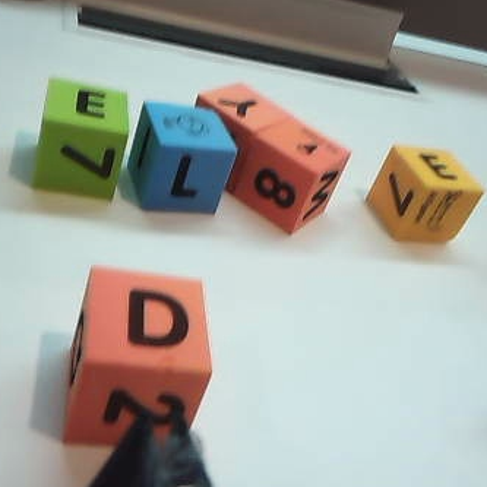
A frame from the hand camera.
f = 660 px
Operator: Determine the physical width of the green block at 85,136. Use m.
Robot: 0.049 m
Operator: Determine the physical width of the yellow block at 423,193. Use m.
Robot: 0.069 m
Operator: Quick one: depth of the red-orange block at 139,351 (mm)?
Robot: 255 mm
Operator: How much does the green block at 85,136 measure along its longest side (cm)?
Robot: 6.9 cm
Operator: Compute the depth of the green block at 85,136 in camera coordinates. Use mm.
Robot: 384 mm
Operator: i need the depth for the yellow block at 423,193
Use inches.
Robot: 17.7 in
